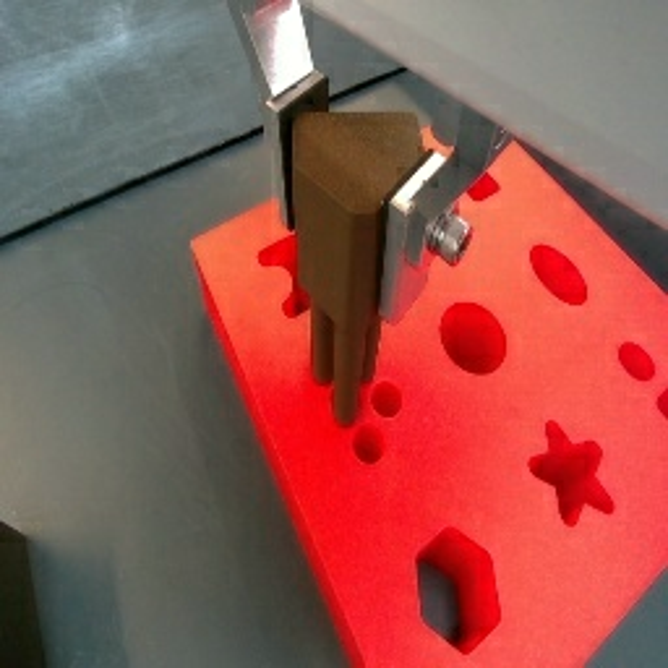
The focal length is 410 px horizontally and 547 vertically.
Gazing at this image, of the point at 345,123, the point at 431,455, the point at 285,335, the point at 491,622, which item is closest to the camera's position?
the point at 345,123

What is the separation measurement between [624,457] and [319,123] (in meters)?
0.182

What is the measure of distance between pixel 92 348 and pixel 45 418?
0.041 m

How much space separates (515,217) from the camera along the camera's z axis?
0.840 ft

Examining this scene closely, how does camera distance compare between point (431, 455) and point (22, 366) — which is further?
point (22, 366)

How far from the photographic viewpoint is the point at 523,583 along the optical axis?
0.539ft

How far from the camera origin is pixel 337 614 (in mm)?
174

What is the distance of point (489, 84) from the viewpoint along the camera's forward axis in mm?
69

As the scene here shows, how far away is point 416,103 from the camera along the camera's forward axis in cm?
38.7

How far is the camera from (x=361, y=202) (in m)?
0.111

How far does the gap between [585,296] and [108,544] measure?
0.282 m

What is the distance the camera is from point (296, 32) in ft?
0.409

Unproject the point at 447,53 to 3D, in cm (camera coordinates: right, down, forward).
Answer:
(2.2, -3.8, 7.2)

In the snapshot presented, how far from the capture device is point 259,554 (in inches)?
8.32

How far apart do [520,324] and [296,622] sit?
0.165 m

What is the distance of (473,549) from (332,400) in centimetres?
7.7

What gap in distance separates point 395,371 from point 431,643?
0.090m

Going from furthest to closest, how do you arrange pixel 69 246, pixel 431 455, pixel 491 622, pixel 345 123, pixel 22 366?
pixel 69 246 → pixel 22 366 → pixel 431 455 → pixel 491 622 → pixel 345 123

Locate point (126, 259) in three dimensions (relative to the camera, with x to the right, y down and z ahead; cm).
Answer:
(-14.4, -4.0, 29.1)

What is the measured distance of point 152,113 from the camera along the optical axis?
1.055 feet

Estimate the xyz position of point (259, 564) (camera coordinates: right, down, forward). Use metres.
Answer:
(-0.034, 0.089, 0.209)

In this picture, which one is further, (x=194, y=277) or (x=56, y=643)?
(x=194, y=277)

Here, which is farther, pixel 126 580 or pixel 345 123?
pixel 126 580
